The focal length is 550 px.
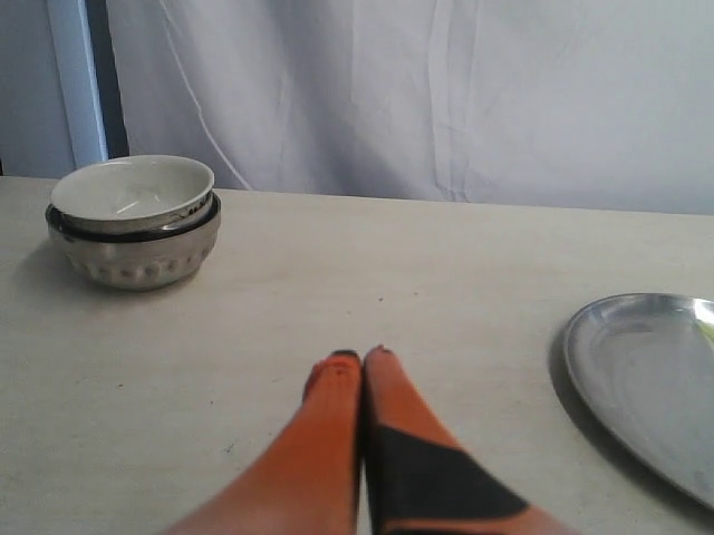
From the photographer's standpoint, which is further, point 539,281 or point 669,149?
point 669,149

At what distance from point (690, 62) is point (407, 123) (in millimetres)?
346

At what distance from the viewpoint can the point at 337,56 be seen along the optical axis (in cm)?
66.9

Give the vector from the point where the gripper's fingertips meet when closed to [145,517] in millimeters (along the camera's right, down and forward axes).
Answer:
(-114, 116, 178)

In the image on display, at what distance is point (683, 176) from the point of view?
74.4 centimetres

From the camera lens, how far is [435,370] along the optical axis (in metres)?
0.417

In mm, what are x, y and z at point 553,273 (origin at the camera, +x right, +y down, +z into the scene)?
(202, 32, 560)

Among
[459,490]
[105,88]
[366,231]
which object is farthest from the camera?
[105,88]

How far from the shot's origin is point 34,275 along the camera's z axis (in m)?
0.487

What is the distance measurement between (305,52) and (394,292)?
13.10 inches

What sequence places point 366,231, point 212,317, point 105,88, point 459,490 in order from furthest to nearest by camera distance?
point 105,88 → point 366,231 → point 212,317 → point 459,490

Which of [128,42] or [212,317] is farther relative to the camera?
[128,42]

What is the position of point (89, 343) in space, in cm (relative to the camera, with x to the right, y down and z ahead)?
(-19.9, 7.6, 41.5)

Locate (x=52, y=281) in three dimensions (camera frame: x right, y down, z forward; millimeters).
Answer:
(-263, 34, 483)

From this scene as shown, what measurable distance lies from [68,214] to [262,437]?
22.4cm

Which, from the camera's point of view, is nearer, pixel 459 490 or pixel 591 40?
pixel 459 490

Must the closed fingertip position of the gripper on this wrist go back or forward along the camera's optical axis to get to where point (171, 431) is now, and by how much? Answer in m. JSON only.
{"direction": "forward", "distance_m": 0.229}

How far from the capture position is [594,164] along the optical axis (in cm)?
73.9

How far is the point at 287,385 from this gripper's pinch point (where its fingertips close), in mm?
286

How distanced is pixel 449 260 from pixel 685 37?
0.403 m

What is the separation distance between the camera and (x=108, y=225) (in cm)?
41.4

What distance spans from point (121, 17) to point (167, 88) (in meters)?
0.091

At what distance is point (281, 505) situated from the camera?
0.063 meters

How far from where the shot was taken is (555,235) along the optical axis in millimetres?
639

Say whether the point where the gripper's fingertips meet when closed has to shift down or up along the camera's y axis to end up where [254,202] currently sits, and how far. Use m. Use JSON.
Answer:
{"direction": "up", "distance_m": 0.080}

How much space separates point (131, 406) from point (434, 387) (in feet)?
0.685

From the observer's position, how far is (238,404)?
373 millimetres
